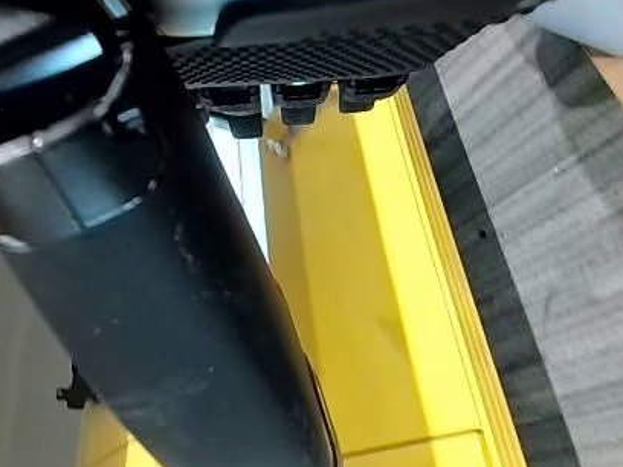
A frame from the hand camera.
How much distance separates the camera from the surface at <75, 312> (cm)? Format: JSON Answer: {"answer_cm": 5.9}
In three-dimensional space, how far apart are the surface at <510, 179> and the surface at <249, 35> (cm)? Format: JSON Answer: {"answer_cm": 90.0}
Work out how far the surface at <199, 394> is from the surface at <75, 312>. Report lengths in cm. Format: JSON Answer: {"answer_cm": 2.3}
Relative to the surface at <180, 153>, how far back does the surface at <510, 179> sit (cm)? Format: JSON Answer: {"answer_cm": 82.6}
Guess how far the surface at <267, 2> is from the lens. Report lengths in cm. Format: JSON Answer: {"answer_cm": 5.6}
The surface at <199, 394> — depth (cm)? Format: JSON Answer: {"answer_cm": 7.0}
